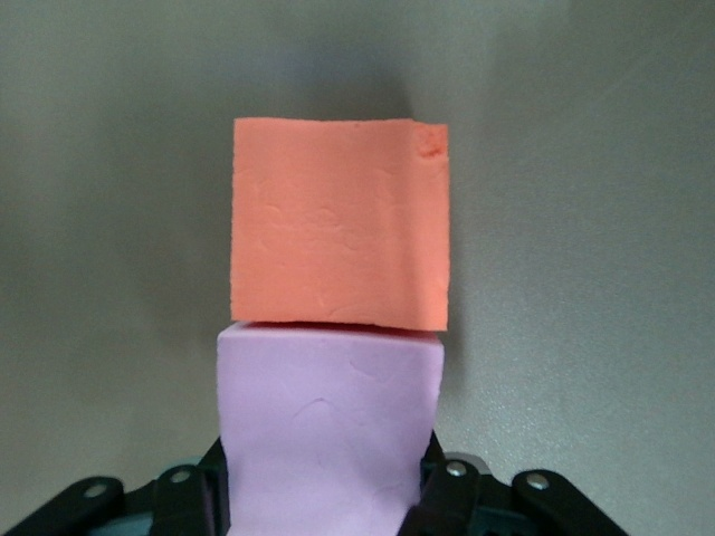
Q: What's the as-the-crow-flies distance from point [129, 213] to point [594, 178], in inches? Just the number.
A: 7.7
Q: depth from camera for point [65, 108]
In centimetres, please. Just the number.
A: 19.3
